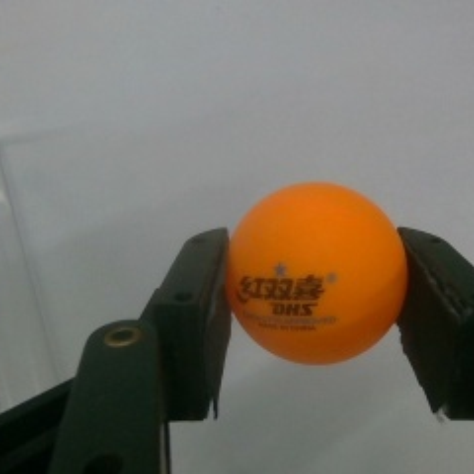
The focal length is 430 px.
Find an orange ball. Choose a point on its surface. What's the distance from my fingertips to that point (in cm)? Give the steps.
Where the fingertips would meet: at (307, 265), depth ≈ 11.4 cm
Orange ball: at (316, 273), depth ≈ 7.0 cm
Forward = object depth - fingertip depth = 7.0 - 11.4 = -4.4 cm
Right of the fingertips ≈ -0.2 cm
Down from the fingertips ≈ -0.2 cm
Straight-line distance = √(forward² + right² + down²) = √((-4.4)² + (-0.2)² + (-0.2)²) = 4.4 cm
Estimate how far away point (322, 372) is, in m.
0.186
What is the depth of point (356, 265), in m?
0.071
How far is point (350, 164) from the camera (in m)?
0.244
